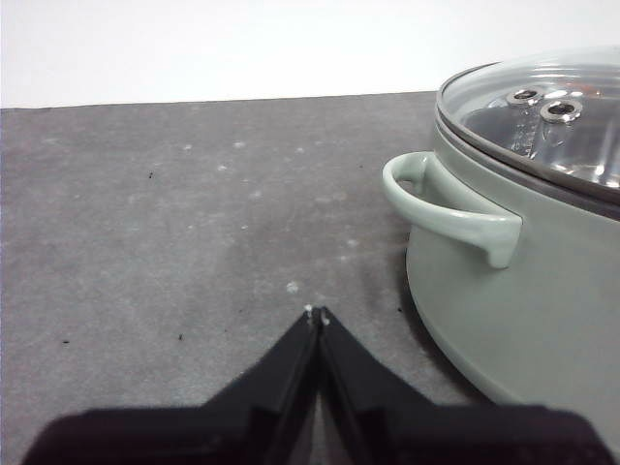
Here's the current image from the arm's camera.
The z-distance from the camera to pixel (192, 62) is 27.3 inches.
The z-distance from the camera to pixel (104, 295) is 12.7 inches.
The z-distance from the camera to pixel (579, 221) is 6.2 inches.
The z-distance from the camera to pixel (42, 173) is 19.6 inches.
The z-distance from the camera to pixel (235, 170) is 19.8 inches.
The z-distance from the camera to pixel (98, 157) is 21.1 inches.
